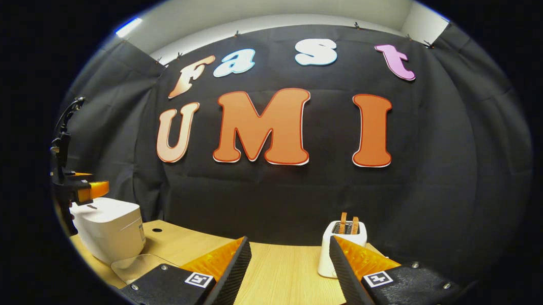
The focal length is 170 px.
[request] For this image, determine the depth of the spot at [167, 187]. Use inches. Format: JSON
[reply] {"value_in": 29.4}
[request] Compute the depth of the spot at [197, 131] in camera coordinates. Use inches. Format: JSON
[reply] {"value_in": 27.0}
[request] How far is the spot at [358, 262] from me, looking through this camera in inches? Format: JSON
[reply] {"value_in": 3.0}
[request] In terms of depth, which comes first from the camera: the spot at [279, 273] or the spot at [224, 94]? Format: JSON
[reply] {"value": "spot at [279, 273]"}
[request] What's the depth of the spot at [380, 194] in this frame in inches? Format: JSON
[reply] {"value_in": 19.7}
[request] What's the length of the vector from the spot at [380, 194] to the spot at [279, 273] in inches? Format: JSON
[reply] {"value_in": 19.2}
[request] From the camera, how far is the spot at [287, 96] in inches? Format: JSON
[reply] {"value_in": 23.5}
